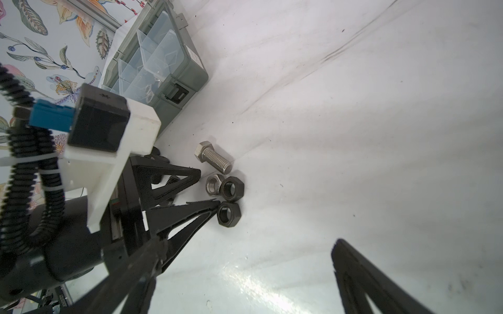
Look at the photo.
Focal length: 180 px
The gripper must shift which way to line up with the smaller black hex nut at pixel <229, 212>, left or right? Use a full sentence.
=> Compared with the jaws, the smaller black hex nut at pixel <229, 212> is off to the left.
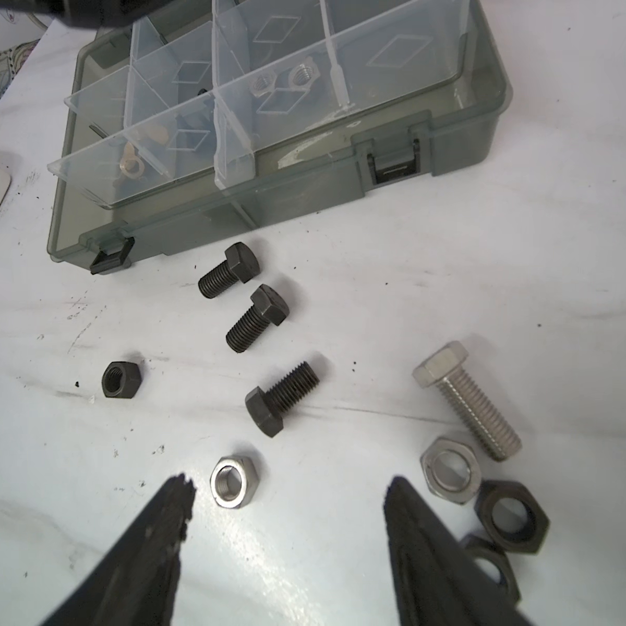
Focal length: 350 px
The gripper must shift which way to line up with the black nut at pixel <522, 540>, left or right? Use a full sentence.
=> Compared with the jaws, the black nut at pixel <522, 540> is off to the right.
